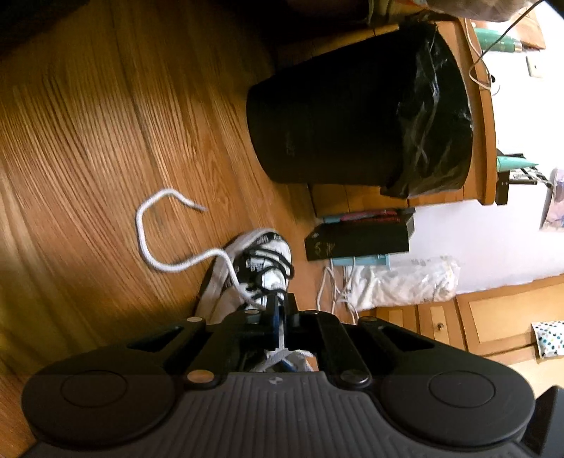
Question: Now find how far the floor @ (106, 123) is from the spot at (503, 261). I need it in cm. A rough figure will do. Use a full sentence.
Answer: A straight line from the spot at (503, 261) to the floor @ (106, 123) would be 142 centimetres long.

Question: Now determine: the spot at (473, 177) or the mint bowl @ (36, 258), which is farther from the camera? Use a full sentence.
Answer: This photo doesn't show any mint bowl.

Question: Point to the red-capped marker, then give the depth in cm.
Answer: I don't see any red-capped marker in this image.

